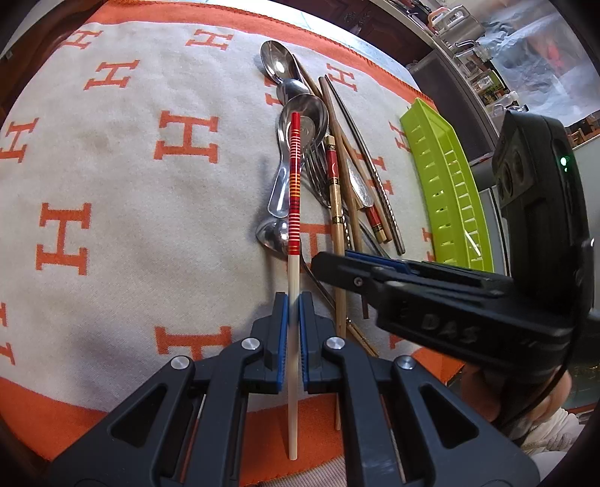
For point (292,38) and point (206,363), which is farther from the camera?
Point (292,38).
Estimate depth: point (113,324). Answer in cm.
9.1cm.
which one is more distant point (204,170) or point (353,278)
Point (204,170).
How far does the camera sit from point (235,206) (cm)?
14.3cm.
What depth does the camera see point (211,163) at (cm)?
14.2cm.
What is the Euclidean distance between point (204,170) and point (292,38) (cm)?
25.1cm.
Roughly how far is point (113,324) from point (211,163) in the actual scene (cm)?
11.9cm.
